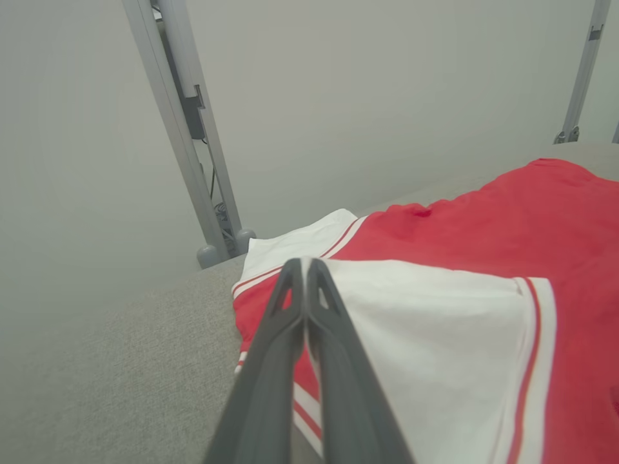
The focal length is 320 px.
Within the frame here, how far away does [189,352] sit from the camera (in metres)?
0.202

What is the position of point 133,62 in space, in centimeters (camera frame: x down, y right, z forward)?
(-23.0, -23.9, 43.0)

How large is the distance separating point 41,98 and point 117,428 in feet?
1.429

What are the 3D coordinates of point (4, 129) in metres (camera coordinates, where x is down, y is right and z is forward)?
(-0.132, -0.388, 0.388)

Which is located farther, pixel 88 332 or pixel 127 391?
pixel 88 332

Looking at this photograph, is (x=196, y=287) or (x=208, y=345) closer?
(x=208, y=345)

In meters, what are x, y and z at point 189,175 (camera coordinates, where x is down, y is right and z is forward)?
(-0.091, -0.196, 0.518)

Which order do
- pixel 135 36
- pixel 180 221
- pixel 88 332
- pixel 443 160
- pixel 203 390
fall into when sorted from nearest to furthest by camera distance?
pixel 203 390
pixel 88 332
pixel 135 36
pixel 180 221
pixel 443 160

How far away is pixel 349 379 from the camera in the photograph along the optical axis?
0.211 ft

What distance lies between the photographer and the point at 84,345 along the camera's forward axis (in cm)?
22.7

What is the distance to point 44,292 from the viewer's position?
1.569 feet

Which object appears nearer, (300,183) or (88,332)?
(88,332)

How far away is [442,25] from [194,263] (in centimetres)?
65.7

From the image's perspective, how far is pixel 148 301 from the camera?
271 millimetres

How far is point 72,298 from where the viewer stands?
0.500 m

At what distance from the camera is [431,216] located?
0.307 m

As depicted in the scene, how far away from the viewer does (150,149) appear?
0.475 metres

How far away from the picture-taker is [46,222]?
446 millimetres

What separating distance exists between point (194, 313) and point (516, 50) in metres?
0.881

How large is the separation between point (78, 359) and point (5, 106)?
36.8 centimetres

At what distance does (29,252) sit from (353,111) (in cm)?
58.1

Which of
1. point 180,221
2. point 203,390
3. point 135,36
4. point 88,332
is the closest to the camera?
point 203,390

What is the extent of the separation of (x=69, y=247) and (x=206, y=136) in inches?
10.68
